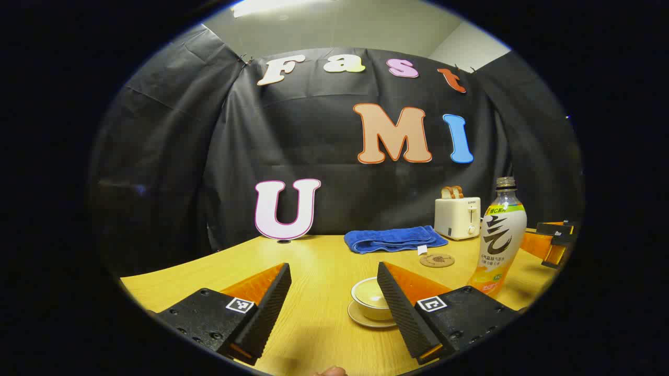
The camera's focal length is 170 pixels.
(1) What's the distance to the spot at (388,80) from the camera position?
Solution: about 66.4 cm
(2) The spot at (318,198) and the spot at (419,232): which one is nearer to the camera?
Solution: the spot at (419,232)
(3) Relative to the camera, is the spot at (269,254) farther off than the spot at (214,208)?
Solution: no
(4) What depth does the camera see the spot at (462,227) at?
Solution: about 41.0 cm
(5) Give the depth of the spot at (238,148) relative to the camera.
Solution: about 67.3 cm
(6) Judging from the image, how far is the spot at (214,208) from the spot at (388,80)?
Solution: about 113.7 cm
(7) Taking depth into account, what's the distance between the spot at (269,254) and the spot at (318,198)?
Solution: about 32.9 cm
